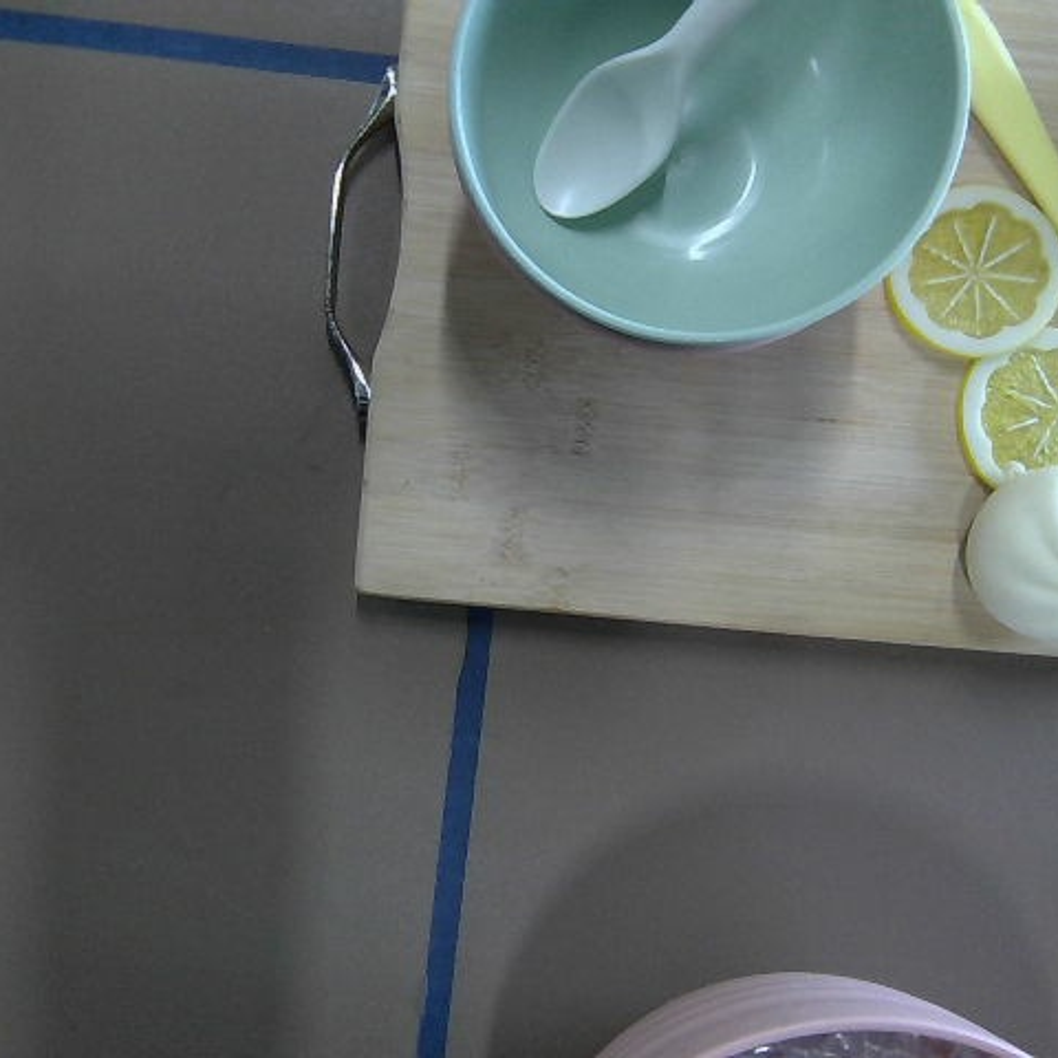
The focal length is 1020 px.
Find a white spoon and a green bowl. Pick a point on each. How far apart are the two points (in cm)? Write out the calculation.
White spoon: at (616, 131), depth ≈ 30.4 cm
Green bowl: at (816, 159), depth ≈ 30.6 cm
Offset in the image plane ≈ 6.1 cm
Depth offset = 30.6 - 30.4 = 0.2 cm
Distance = √(offset in the image plane² + depth offset²) = √(6.1² + 0.2²) = 6.1 cm
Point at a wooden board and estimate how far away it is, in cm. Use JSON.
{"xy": [565, 463], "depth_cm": 34.0}
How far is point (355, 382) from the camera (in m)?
0.343
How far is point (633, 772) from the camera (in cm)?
35.2
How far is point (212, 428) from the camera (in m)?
0.345
